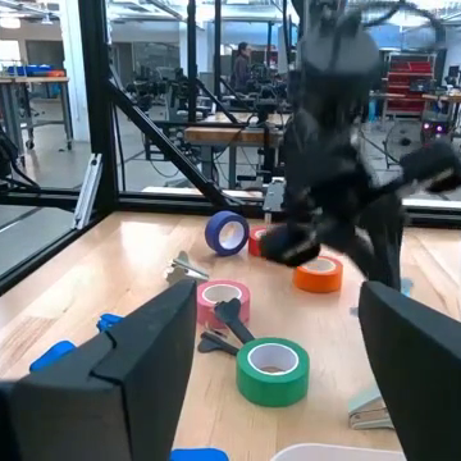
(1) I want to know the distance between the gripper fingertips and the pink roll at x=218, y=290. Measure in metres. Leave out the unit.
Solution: 0.357
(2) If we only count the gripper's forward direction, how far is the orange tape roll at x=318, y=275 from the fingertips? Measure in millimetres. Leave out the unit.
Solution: 351
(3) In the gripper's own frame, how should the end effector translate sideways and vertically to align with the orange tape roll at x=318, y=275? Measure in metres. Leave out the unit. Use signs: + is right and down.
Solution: 0.076, 0.169
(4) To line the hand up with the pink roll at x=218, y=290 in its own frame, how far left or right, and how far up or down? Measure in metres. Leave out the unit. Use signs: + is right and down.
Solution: -0.041, 0.167
